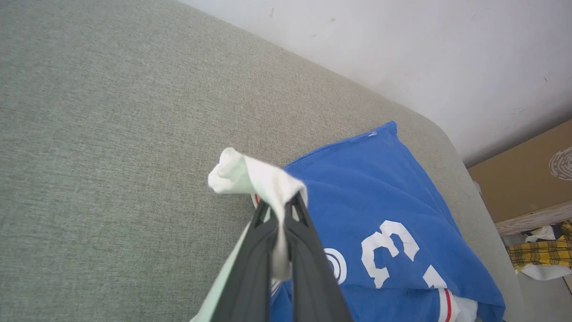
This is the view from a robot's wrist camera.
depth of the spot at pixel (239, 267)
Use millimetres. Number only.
66
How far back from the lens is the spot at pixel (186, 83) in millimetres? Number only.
252
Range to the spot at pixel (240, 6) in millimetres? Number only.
473
